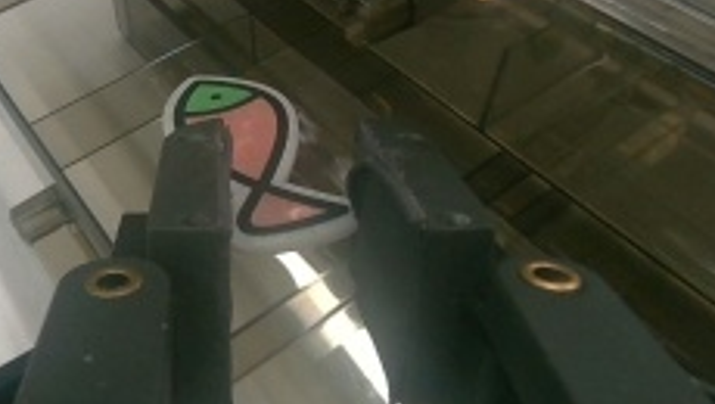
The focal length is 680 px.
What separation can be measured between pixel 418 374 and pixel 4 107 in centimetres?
10.4

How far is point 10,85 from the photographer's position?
0.711 feet

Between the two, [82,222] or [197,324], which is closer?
[197,324]

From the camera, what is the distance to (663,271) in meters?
0.114

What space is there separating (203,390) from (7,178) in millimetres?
151

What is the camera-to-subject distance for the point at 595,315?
72 millimetres

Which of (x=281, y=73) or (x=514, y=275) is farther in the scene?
(x=281, y=73)

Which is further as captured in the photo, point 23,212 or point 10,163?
point 10,163

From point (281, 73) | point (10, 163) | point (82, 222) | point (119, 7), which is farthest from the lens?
point (119, 7)

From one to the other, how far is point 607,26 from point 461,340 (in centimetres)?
5.0

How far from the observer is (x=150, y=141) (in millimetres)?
213

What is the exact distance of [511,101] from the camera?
0.386 feet

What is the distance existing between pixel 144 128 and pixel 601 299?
0.174 metres

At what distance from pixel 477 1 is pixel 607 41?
2.2cm

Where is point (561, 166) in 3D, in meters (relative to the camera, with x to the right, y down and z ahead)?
(0.033, -0.006, 0.118)

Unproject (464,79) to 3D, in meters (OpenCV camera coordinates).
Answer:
(0.018, -0.021, 0.122)

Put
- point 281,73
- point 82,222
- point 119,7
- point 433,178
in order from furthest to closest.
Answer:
point 119,7
point 281,73
point 82,222
point 433,178

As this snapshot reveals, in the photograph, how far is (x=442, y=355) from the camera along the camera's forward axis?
8.4 centimetres

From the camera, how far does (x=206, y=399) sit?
0.261 feet

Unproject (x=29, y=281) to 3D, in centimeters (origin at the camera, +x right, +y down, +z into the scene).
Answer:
(-9.0, 2.2, 17.5)

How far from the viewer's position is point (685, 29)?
0.319 feet

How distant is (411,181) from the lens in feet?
0.287

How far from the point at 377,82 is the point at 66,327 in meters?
0.091
